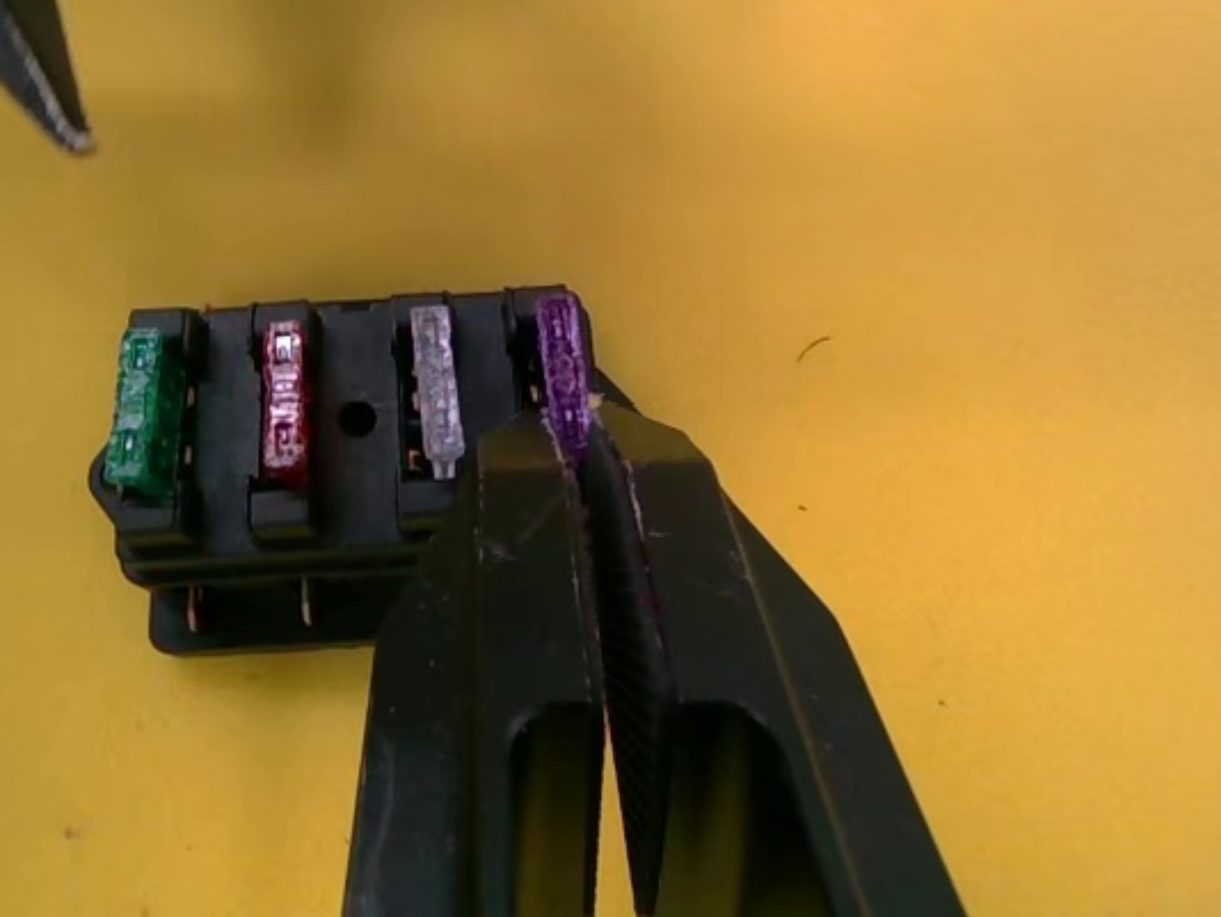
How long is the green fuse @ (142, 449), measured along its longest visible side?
Probably 2.2 cm.
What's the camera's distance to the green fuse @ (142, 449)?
11.3 cm.
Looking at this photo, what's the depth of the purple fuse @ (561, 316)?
The purple fuse @ (561, 316) sits about 11.3 cm away.
